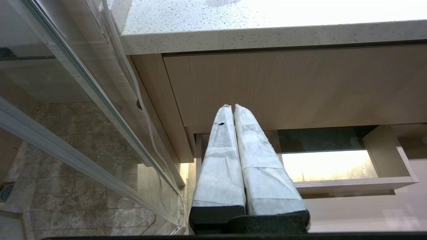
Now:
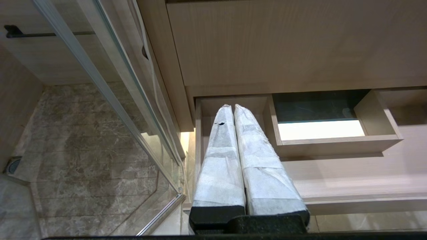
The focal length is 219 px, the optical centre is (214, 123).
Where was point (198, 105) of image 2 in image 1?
[198, 140]
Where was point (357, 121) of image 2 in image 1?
[366, 151]
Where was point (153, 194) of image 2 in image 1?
[151, 225]
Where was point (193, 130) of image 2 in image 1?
[193, 160]
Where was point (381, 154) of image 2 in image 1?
[393, 192]
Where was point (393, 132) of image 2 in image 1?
[407, 174]
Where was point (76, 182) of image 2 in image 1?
[71, 212]
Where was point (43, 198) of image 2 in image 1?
[36, 229]
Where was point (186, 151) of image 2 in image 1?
[185, 179]
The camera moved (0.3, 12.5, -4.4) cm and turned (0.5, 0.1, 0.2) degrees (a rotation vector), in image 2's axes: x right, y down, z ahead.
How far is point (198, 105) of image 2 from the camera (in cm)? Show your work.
In image 1: (198, 140)
Lens distortion: small
With the camera's turn undone = (198, 140) rotated by (-0.5, -0.1, -0.2) degrees = (198, 142)
Parallax in y = 142 - 105 = 37 px
Pixels from centre = 142 - 123 = 19 px
Depth = (focal length * move down - pixels from centre * move ahead) / parallax = (219 * 12.5 - 19 * (-4.4)) / 37 = (2737.5 - (-83.6)) / 37 = 2821.1 / 37 = 76.2 cm
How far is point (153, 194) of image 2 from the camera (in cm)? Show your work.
In image 1: (151, 225)
Lens distortion: small
With the camera's turn undone = (151, 225) rotated by (-0.5, -0.1, -0.2) degrees = (151, 228)
Parallax in y = 228 - 194 = 34 px
Pixels from centre = 228 - 123 = 105 px
Depth = (focal length * move down - pixels from centre * move ahead) / parallax = (219 * 12.5 - 105 * (-4.4)) / 34 = (2737.5 - (-462)) / 34 = 3199.5 / 34 = 94.1 cm
